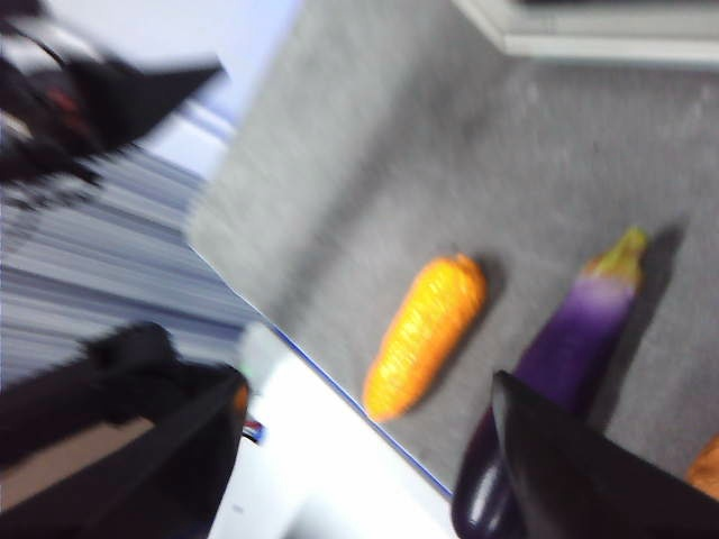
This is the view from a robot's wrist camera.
camera to the eggplant distance pls
Measure in metres. Tell me briefly. -> Roughly 0.276 metres.
Check whether the corn cob sits less than 0.13 metres away from the jaw tips. Reply YES or NO. -> NO.
In image terms, is the eggplant left of the end effector? Reply YES or NO. -> NO.
